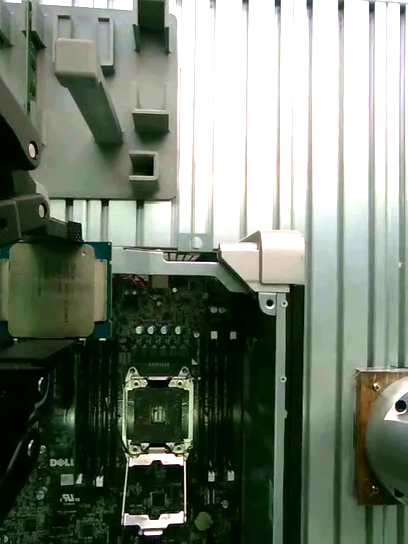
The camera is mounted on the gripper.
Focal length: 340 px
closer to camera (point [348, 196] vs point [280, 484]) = point [280, 484]
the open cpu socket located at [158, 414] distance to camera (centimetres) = 36
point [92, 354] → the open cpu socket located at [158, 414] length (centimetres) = 9
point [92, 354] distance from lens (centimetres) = 36
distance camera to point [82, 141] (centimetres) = 38
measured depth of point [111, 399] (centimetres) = 36
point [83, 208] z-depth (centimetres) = 38
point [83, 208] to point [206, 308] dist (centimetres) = 18
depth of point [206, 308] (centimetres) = 37
